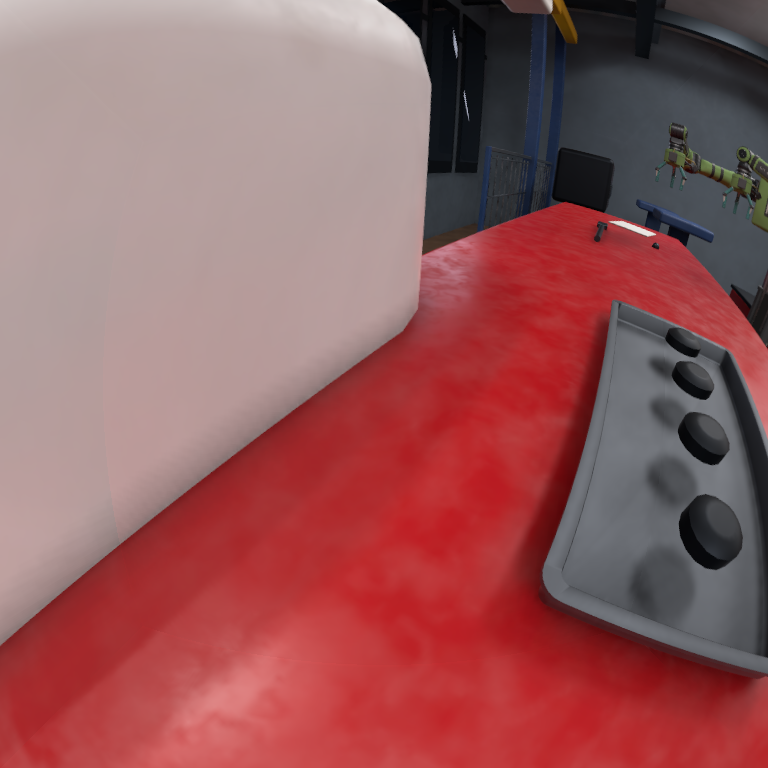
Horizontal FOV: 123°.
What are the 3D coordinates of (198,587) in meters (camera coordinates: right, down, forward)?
(-0.106, 0.116, 0.162)

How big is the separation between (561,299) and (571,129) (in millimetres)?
4789

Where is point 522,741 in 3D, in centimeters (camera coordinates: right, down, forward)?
(6.6, 17.0, 9.9)

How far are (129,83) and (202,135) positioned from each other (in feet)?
0.165

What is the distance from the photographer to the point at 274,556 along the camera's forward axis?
0.185 m

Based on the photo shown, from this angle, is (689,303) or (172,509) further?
(689,303)

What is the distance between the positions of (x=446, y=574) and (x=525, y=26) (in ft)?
19.060

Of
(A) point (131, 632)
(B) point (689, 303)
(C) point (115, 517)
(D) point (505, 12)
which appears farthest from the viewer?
(D) point (505, 12)

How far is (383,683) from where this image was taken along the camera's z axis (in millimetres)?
130

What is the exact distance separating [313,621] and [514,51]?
5739 millimetres

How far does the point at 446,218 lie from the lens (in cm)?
417.2

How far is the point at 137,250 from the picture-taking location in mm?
135

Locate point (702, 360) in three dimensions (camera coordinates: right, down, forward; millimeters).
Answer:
(464, -34, 374)

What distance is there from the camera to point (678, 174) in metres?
2.815

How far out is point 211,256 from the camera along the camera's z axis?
0.173 m

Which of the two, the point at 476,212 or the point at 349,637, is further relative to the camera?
the point at 476,212

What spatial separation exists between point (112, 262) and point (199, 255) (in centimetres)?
5.0

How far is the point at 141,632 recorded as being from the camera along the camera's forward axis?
0.132 m

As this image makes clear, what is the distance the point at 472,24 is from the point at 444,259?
4795 mm

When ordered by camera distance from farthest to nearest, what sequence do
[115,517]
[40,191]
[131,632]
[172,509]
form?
[172,509], [115,517], [131,632], [40,191]

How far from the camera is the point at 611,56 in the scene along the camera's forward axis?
7.993ft

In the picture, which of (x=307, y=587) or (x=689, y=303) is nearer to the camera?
(x=307, y=587)

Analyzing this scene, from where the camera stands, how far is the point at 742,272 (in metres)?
2.797
